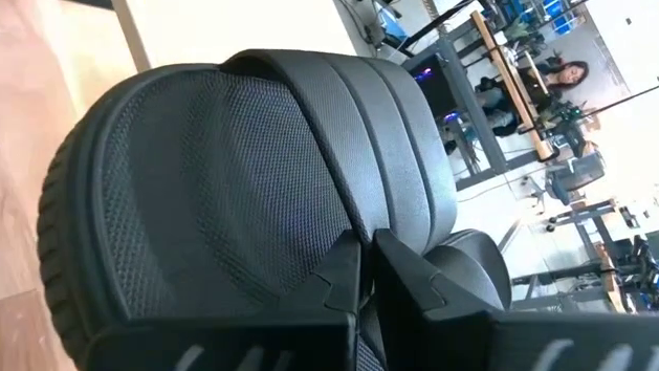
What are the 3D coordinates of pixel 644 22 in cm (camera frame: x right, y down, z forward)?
(270.8, -140.0, 283.4)

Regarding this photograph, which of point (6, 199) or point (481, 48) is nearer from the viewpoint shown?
point (6, 199)

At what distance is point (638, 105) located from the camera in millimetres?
2974

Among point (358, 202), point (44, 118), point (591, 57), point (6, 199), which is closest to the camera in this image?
point (358, 202)

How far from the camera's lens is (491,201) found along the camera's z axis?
3.634m

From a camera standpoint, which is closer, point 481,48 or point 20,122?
point 20,122

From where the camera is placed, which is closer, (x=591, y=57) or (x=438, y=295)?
(x=438, y=295)

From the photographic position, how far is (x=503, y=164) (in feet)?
8.837

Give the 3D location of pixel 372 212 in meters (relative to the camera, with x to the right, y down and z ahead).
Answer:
(0.013, 0.008, 0.105)

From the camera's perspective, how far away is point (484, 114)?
8.763 ft

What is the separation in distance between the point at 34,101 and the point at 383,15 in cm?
314.1

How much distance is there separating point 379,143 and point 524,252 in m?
3.888

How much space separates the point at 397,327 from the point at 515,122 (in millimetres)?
3088

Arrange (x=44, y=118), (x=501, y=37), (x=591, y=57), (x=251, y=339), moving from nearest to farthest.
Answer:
(x=251, y=339)
(x=44, y=118)
(x=501, y=37)
(x=591, y=57)

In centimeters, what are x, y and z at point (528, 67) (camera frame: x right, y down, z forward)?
(161.5, -95.6, 269.5)

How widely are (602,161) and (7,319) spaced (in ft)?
13.641

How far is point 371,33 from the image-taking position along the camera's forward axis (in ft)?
9.627

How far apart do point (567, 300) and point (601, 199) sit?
111.9 centimetres

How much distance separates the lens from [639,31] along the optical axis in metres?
2.860

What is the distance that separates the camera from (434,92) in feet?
8.577

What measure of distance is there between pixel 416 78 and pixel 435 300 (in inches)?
112.35

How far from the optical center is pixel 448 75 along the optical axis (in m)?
2.577

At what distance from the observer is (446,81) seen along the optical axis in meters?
2.549
